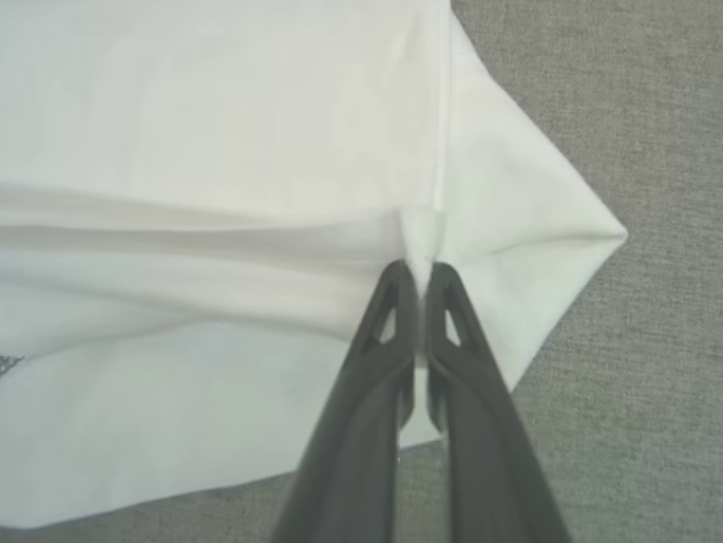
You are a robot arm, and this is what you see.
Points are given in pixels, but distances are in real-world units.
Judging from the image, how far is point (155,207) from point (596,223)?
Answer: 12.1 cm
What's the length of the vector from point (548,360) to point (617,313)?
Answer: 2.3 cm
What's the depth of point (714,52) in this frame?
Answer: 15.3 cm
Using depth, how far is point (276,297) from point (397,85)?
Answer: 7.1 cm
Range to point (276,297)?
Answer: 14.0 cm
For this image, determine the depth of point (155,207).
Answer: 14.9 cm
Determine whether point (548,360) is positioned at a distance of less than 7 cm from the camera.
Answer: nope
